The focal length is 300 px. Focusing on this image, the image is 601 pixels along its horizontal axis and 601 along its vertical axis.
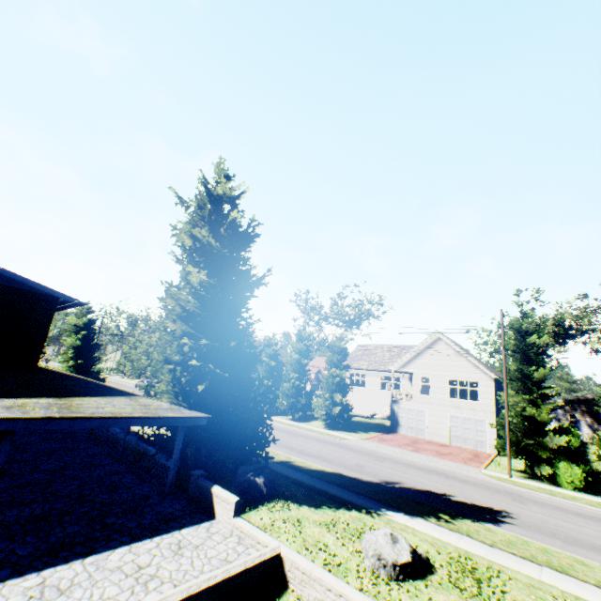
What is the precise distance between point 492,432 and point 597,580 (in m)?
20.9

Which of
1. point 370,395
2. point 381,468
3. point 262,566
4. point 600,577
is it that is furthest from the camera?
point 370,395

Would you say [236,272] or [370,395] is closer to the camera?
[236,272]

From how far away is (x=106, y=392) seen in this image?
11.6 metres

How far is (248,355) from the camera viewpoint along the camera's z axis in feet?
47.6

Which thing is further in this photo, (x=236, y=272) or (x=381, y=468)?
(x=381, y=468)

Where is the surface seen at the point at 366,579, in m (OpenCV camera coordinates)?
(1.79, 7.56, 8.13)

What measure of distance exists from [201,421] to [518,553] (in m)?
12.1

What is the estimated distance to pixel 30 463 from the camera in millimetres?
12875

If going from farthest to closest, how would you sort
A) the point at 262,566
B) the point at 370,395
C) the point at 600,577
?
the point at 370,395, the point at 600,577, the point at 262,566

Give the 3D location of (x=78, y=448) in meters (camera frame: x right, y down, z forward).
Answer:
(-11.59, 7.72, 15.69)

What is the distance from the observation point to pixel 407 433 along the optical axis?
1276 inches

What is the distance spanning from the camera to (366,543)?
895 cm

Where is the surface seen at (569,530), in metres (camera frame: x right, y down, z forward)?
(11.59, 9.89, 12.95)

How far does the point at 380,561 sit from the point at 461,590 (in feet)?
6.92

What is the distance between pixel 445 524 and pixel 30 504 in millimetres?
14531

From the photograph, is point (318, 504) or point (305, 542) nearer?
point (305, 542)

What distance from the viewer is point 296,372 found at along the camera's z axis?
37875 mm

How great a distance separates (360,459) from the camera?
20.9 metres

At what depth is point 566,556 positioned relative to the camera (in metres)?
10.3

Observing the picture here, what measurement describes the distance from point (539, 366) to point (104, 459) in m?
28.9

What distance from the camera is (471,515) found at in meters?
13.3

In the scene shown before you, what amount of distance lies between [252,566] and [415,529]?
666 centimetres
